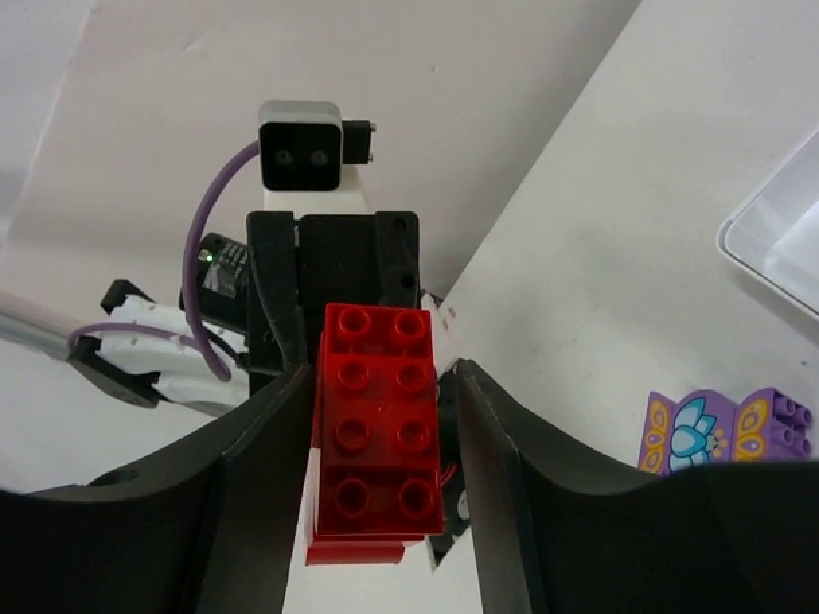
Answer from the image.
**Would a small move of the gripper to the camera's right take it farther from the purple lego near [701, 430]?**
No

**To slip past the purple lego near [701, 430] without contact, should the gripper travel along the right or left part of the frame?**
Left

